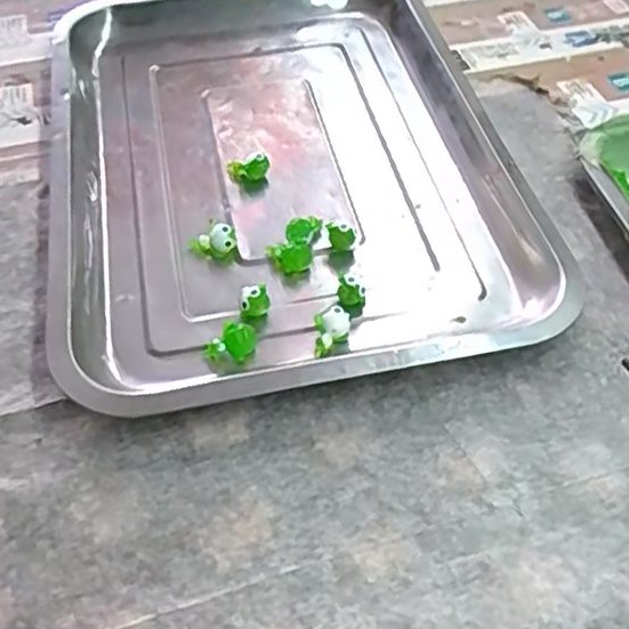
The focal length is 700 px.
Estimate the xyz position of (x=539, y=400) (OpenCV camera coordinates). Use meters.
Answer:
(0.108, 0.041, 0.339)

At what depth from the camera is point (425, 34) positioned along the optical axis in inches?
18.93

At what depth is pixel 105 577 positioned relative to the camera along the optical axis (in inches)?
11.19

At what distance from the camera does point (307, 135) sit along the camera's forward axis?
451 millimetres

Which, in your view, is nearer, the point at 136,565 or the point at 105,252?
the point at 136,565

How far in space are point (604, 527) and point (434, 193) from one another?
0.671ft

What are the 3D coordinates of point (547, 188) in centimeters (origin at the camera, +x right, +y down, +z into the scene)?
(14.0, -7.6, 42.3)

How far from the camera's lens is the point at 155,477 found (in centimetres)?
31.1

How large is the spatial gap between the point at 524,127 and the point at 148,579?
1.175 feet

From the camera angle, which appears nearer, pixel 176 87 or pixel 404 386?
pixel 404 386

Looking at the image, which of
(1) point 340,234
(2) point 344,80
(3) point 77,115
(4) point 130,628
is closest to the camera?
(4) point 130,628

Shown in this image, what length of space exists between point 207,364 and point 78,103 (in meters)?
0.209

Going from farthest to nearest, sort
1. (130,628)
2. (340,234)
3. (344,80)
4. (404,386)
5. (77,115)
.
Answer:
(344,80), (77,115), (340,234), (404,386), (130,628)

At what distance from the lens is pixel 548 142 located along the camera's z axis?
45.6cm

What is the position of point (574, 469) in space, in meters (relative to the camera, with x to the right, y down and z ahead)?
(0.116, 0.069, 0.317)

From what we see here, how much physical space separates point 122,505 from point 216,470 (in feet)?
0.137

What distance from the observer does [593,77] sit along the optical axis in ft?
1.646

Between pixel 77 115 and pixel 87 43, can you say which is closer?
pixel 77 115

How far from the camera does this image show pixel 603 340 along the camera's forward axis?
1.175ft

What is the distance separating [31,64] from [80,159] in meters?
0.133

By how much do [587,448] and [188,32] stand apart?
0.405 meters

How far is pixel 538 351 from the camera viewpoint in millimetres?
354

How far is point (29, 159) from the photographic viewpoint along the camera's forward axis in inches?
16.83
